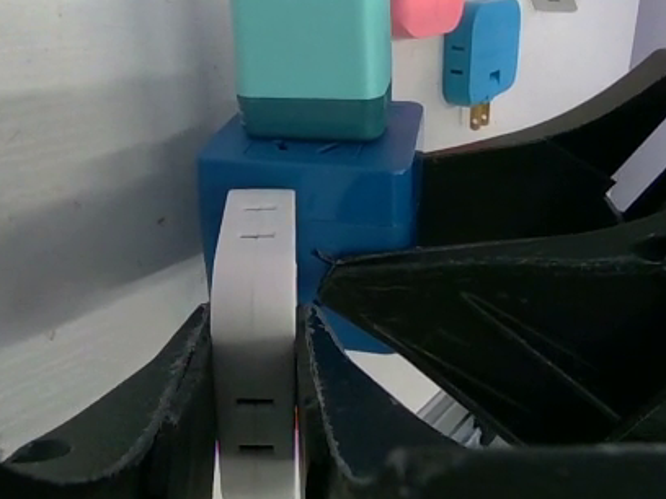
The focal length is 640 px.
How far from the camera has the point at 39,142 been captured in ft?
0.55

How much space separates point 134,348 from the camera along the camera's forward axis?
0.706 feet

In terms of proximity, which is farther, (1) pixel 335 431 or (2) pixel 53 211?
(2) pixel 53 211

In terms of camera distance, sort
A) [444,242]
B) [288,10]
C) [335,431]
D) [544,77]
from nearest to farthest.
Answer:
[335,431] → [288,10] → [444,242] → [544,77]

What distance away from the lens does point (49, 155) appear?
0.17 m

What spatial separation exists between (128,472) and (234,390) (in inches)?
2.47

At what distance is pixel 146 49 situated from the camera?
18.8cm

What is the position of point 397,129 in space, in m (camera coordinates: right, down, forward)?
(0.018, -0.034, 0.181)

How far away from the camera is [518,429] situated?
0.581ft

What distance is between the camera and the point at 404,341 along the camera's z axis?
0.574 ft

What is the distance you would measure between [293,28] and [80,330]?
113 millimetres

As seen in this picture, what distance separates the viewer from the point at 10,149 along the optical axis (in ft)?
0.53

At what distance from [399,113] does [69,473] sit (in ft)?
0.50

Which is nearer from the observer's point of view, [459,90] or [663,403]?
[663,403]

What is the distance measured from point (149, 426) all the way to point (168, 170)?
139 millimetres

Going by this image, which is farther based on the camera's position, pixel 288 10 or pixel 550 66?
pixel 550 66

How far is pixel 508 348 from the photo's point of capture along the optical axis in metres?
0.17

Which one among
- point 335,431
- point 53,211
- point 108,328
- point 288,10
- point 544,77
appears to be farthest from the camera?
point 544,77

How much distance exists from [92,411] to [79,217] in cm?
11.1

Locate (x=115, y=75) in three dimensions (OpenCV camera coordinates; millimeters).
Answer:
(-65, -52, 182)

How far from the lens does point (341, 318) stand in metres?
0.18

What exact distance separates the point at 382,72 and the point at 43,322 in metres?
0.12

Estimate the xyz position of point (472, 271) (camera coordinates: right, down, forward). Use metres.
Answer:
(0.034, 0.005, 0.160)
